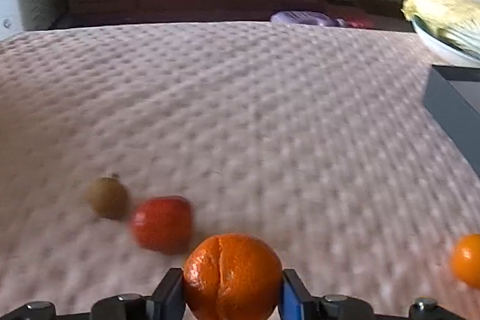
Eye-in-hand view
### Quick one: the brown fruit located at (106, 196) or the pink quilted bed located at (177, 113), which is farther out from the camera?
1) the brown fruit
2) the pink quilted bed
2

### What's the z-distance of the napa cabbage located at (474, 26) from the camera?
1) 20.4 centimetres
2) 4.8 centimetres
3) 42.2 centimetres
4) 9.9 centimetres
3

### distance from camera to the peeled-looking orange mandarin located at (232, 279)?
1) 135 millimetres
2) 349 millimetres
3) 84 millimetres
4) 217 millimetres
1

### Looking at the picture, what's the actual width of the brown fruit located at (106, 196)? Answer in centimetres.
2.5 centimetres

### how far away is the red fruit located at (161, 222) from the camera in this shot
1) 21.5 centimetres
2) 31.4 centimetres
1

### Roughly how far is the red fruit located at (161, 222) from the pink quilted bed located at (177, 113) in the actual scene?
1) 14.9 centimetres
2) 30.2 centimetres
1

